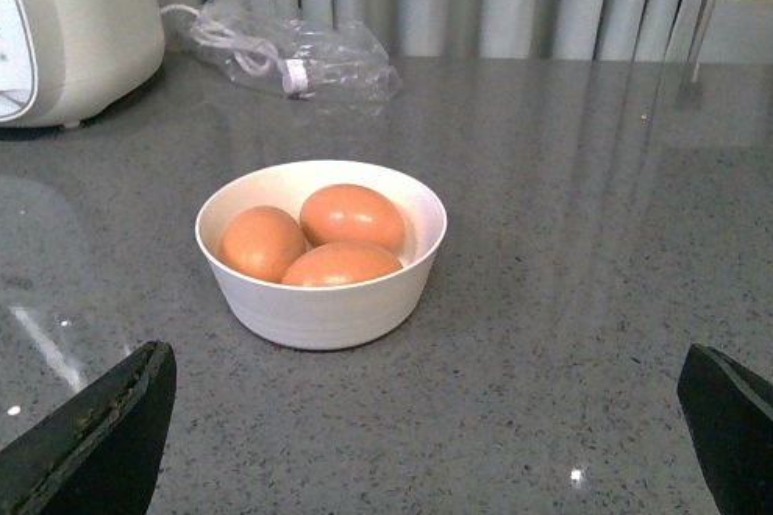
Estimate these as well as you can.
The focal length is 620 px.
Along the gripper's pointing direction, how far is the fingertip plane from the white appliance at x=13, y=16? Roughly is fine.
Still 36 centimetres.

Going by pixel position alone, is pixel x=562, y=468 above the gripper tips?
No.

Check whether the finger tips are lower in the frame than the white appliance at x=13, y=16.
Yes.

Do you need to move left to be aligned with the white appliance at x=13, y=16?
Yes.

